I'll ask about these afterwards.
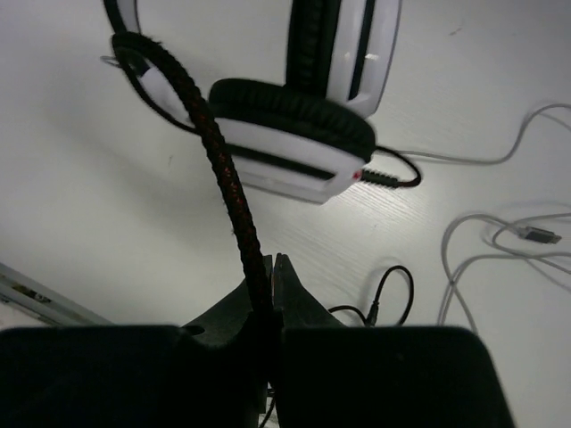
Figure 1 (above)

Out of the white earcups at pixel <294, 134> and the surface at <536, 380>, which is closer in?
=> The white earcups at pixel <294, 134>.
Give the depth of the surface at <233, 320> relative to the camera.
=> 8.0 cm.
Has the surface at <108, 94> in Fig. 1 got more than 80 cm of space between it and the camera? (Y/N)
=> N.
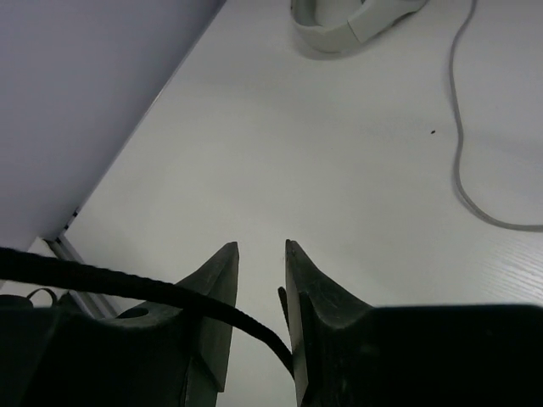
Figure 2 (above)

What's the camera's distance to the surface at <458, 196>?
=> 31.3 cm.
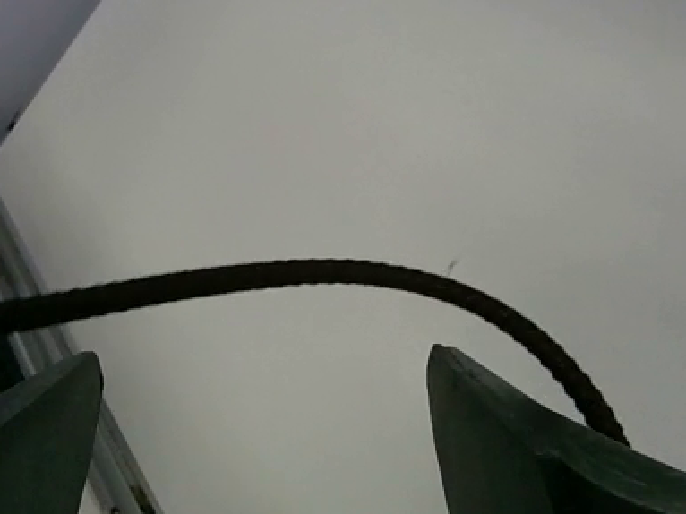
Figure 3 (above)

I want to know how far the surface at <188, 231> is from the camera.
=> 41.4 cm.
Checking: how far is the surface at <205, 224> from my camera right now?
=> 40.8 cm.
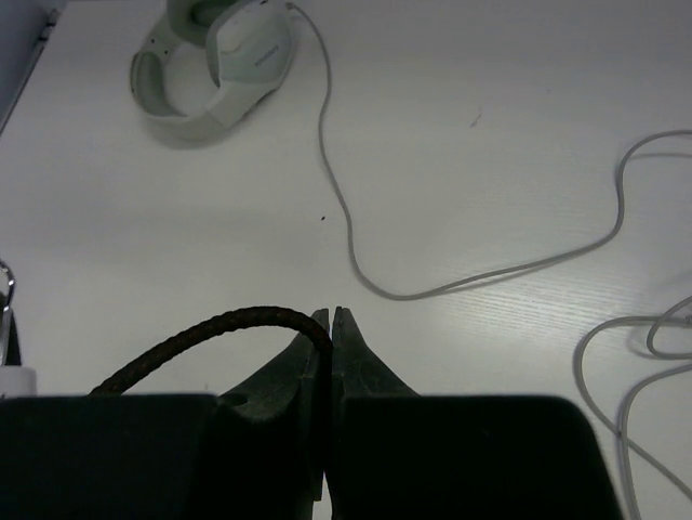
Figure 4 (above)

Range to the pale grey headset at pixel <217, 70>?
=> 45.9 cm.
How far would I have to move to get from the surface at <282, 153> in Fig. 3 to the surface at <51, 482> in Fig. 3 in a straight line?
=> 29.5 cm.
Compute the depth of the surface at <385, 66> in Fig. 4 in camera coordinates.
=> 49.2 cm.
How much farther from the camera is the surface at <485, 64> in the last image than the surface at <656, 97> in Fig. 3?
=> 17.9 cm.
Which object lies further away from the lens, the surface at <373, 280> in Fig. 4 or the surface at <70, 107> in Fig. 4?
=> The surface at <70, 107> in Fig. 4.
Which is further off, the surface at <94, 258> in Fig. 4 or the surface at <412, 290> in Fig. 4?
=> The surface at <94, 258> in Fig. 4.
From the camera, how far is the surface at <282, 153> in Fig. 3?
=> 39.3 cm.
